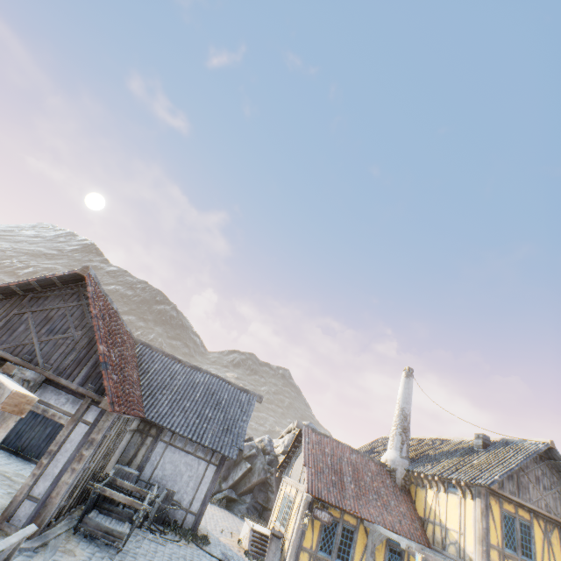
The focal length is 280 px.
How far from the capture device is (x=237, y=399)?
14.8 metres

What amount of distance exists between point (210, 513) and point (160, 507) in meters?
6.48

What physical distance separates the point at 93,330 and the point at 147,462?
7003 millimetres

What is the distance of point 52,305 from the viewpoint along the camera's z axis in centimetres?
848

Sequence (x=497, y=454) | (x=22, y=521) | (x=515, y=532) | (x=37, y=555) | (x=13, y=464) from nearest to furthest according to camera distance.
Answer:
(x=37, y=555) → (x=22, y=521) → (x=13, y=464) → (x=515, y=532) → (x=497, y=454)

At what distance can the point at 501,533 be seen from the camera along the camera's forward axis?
1166 centimetres

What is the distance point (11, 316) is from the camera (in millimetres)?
8055

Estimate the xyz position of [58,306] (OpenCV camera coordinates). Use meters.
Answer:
(-6.72, 0.78, 8.48)

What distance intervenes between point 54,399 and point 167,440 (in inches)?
241

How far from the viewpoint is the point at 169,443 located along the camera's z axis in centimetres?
1228

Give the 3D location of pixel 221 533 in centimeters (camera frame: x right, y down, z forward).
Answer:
(-278, 1187, 1316)

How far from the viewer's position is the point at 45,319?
27.1 ft

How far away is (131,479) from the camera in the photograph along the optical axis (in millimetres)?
10523

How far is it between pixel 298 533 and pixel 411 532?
5.68m

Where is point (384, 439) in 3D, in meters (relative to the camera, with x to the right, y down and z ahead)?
(8.71, 13.34, 23.52)

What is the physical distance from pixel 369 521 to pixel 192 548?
8203 mm

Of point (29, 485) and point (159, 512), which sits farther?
point (159, 512)

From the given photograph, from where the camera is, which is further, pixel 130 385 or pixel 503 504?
pixel 503 504

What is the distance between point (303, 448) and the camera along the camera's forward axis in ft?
48.5

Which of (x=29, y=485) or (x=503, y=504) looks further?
(x=503, y=504)

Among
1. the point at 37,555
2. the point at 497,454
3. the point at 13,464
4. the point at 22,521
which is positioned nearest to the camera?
the point at 37,555

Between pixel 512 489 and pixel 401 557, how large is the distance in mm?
5916

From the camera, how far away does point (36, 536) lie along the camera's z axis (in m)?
6.55
